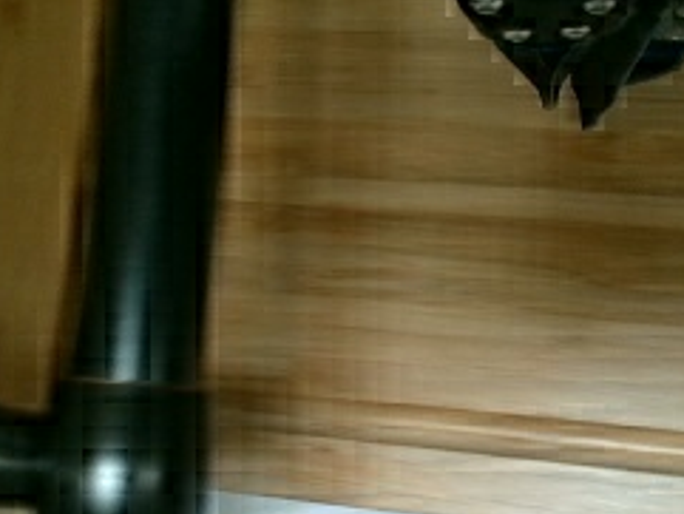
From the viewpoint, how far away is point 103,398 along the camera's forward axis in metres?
0.14

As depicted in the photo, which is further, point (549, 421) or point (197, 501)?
point (549, 421)

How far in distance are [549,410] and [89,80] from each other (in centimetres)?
14.2

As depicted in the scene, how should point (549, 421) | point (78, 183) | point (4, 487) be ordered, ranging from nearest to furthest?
point (4, 487), point (549, 421), point (78, 183)

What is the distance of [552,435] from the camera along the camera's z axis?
0.20 m

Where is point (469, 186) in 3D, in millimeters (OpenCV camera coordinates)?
(31, -17, 214)

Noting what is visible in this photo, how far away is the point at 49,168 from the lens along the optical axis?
215mm

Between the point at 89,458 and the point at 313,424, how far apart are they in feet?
0.27

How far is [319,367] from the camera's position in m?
0.22

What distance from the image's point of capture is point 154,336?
0.15 metres

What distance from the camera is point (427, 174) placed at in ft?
0.71

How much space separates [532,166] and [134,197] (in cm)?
10.2

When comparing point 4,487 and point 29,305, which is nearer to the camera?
point 4,487

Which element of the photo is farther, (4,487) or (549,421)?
(549,421)

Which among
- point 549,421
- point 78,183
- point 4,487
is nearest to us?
point 4,487

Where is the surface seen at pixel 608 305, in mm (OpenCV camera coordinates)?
(63, 11, 202)

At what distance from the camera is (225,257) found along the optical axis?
226mm

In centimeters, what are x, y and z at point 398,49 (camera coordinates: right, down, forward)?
(1.4, -5.3, 22.3)

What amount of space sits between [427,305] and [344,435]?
38mm

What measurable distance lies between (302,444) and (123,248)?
86 millimetres

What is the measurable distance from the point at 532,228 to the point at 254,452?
0.09 metres

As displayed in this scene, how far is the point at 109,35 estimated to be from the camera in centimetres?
15.9

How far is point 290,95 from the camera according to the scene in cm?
22.8
